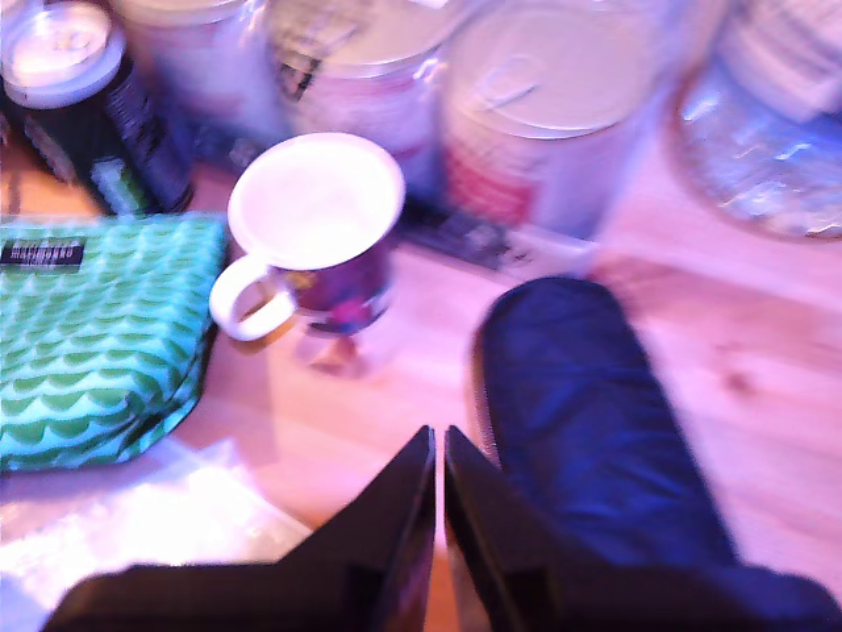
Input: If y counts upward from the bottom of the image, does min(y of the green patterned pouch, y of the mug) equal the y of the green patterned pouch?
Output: yes
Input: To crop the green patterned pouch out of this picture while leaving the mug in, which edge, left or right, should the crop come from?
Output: left
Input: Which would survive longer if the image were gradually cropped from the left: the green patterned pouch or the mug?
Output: the mug
